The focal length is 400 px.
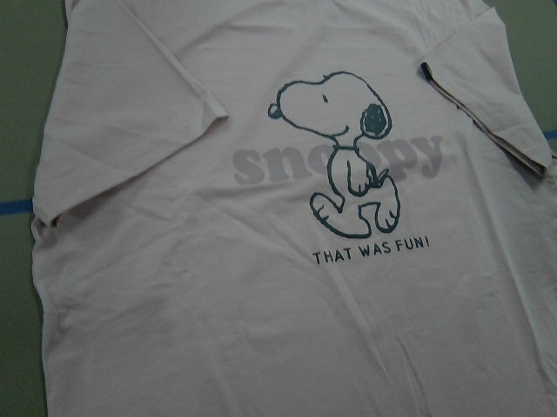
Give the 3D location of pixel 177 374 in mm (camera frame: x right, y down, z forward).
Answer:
(-69, 112, 277)

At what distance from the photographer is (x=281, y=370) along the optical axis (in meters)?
0.292

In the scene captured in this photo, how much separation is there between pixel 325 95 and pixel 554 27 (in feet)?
1.146

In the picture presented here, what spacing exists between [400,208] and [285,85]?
15.3 cm

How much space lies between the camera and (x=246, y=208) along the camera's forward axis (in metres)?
0.325

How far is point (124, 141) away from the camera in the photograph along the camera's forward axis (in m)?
0.321

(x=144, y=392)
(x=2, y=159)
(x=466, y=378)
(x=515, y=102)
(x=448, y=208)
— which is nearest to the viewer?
(x=144, y=392)

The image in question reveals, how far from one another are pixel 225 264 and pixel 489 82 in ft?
1.155

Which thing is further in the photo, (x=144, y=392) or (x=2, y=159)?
(x=2, y=159)

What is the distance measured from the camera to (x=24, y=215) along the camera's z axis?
286 millimetres

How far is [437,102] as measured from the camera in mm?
411

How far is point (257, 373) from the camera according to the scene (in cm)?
28.8

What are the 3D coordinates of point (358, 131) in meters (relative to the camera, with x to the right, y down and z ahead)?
(0.073, -0.074, 0.375)

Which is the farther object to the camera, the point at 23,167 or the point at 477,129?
the point at 477,129

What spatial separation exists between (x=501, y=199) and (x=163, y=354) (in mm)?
333

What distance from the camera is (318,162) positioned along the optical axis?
13.90 inches

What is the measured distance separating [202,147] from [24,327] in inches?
7.10

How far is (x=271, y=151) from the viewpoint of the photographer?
1.139 ft

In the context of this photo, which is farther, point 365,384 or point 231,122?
point 231,122

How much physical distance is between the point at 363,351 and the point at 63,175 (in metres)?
0.262

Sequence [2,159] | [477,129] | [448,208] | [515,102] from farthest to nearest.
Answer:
[515,102]
[477,129]
[448,208]
[2,159]

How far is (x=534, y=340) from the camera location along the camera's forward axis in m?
0.350

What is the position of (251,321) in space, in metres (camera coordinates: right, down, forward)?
(-0.021, 0.081, 0.299)
